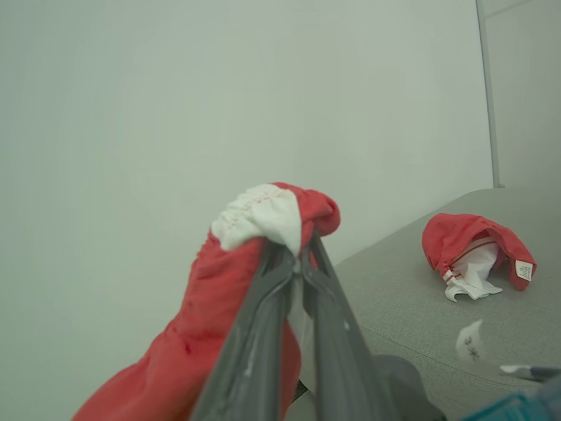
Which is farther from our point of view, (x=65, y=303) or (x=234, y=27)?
(x=234, y=27)

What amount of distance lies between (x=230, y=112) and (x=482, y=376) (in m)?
0.647

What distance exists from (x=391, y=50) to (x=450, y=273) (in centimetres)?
77.3

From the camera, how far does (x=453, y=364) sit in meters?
0.383

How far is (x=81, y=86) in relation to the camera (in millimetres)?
479

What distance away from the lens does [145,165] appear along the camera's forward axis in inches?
21.57

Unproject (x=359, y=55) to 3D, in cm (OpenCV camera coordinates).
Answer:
(23.2, -45.3, 83.6)

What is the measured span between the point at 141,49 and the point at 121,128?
147 millimetres

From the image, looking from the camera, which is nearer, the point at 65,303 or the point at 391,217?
the point at 65,303

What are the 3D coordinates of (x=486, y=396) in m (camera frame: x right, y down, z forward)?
(0.272, 0.246, 0.341)

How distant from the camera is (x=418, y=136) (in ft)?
3.449

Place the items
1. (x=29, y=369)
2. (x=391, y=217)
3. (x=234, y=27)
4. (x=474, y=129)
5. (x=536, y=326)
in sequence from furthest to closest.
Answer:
1. (x=474, y=129)
2. (x=391, y=217)
3. (x=234, y=27)
4. (x=29, y=369)
5. (x=536, y=326)

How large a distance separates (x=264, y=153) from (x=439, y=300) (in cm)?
48.5

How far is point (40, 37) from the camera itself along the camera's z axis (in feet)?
1.442

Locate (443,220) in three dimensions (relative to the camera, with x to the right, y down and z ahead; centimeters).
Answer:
(32.5, 2.1, 55.0)

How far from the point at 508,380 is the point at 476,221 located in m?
0.259

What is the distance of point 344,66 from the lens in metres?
0.808

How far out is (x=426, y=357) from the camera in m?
0.411

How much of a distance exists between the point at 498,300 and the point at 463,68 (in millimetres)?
1163

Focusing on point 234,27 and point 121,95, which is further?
point 234,27

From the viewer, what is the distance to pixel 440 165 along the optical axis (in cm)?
116.2

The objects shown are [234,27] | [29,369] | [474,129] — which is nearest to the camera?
[29,369]

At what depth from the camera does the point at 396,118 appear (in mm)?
964
